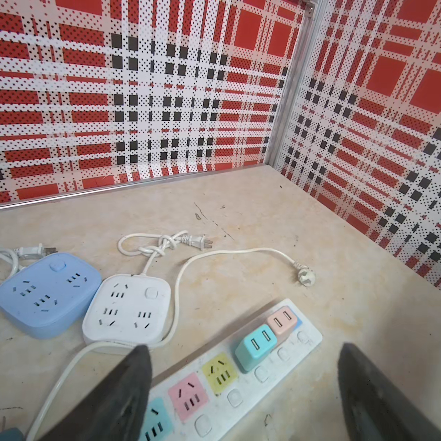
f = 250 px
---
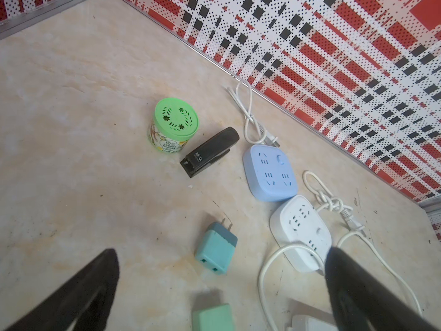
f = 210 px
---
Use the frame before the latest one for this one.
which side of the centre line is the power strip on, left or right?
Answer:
Right.
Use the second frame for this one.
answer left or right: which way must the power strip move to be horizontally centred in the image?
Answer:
Left.
